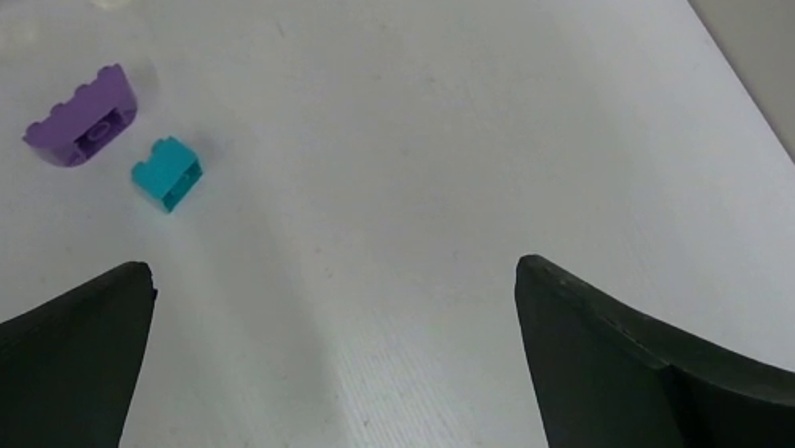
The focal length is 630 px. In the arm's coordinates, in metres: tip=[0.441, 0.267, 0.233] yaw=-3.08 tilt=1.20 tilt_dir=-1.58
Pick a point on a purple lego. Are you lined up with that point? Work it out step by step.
Purple lego: pixel (82, 123)
Where the gripper would land if lowered straight down: (285, 344)
Gap right in the image: about -0.110 m
Gap up in the image: about 0.109 m
Image right, in the arm's axes = (cos(yaw), sin(yaw)) = (cos(-3.08), sin(-3.08)) = (-0.998, -0.062)
Image up, in the arm's axes = (-sin(yaw), cos(yaw)) = (0.062, -0.998)
Move = gap right * image right + gap up * image up = -0.110 * (-0.998, -0.062) + 0.109 * (0.062, -0.998) = (0.117, -0.102) m
Target = tip + move = (0.441, 0.267) + (0.117, -0.102) = (0.558, 0.165) m
Length of the move = sqrt(0.117^2 + (-0.102)^2) = 0.155 m
Lined up (within 0.02 m)? 0.155 >= 0.02, so no
